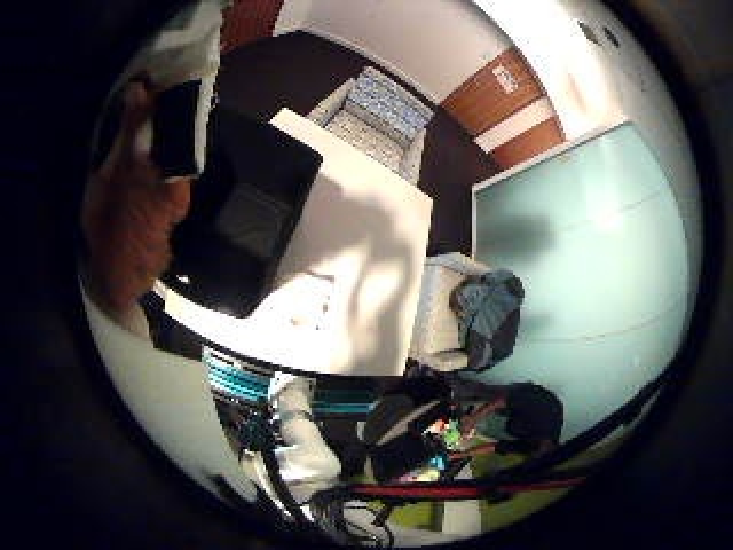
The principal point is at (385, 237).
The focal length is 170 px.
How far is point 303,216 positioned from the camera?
501 mm

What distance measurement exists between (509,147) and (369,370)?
199.75 inches

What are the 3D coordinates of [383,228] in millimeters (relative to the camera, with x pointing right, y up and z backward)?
(-20, 25, -656)

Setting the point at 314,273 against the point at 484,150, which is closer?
the point at 314,273

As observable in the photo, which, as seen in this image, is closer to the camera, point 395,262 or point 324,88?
point 395,262

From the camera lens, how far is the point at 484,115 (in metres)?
3.052

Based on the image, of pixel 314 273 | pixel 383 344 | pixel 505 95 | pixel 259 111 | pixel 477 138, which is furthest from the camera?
pixel 477 138

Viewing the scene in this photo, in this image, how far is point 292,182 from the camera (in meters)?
0.360

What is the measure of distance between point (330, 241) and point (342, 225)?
69 mm

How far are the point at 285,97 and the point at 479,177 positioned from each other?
3605mm

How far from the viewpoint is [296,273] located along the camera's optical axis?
1.479 feet

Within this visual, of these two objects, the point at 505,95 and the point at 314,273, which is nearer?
the point at 314,273

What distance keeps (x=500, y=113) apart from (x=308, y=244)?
4.467 meters

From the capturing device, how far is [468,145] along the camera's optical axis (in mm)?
3455

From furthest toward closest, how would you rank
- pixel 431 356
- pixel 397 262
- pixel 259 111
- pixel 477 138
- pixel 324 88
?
1. pixel 477 138
2. pixel 324 88
3. pixel 259 111
4. pixel 431 356
5. pixel 397 262

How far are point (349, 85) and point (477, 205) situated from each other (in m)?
2.463

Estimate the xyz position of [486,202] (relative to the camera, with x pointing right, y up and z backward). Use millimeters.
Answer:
(1539, 498, -2475)

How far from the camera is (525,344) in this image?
1.280m

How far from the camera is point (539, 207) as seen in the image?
1.691 m

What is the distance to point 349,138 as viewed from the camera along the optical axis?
3.578 ft

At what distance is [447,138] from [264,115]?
300.5 centimetres

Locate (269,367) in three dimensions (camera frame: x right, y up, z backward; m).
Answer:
(-0.362, -0.402, -0.364)

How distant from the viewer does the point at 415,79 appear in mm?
2713
